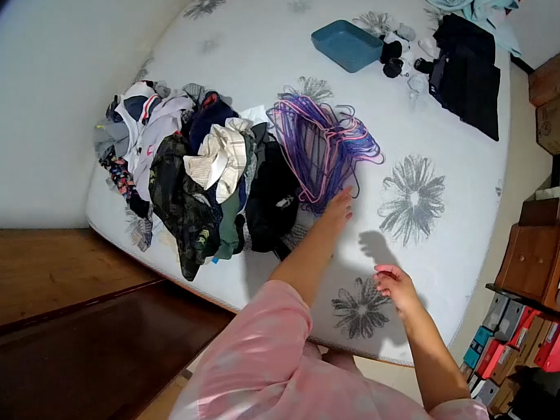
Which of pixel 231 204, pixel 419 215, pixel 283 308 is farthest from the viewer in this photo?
pixel 419 215

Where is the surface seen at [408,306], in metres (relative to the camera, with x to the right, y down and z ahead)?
(0.244, 0.186, 0.411)

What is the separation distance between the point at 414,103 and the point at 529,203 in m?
1.201

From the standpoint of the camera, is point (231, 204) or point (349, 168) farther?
point (349, 168)

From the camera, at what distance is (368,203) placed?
79.8cm

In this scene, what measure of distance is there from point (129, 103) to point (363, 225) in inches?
39.86

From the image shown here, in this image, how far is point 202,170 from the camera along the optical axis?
607 mm

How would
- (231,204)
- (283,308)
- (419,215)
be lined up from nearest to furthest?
(283,308) < (231,204) < (419,215)

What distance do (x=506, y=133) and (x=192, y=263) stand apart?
4.264 ft

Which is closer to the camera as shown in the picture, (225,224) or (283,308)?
(283,308)

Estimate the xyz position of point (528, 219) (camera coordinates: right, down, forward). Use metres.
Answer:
(1.543, 0.032, 0.983)

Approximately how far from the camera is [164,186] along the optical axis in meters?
0.600

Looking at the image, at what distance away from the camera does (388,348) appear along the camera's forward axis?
0.734 meters

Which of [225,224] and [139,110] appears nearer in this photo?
[225,224]

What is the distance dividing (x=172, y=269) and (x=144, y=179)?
1.158 ft

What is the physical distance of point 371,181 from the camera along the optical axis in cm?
80.3

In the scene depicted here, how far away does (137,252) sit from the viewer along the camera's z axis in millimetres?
930

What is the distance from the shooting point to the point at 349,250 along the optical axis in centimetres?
79.8

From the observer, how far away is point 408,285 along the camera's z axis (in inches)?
16.99

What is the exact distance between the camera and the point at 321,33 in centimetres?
81.8

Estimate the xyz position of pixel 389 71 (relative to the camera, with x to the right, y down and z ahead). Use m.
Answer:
(0.405, -0.556, 0.805)

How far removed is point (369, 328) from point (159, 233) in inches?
33.15

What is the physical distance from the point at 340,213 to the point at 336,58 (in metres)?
0.656
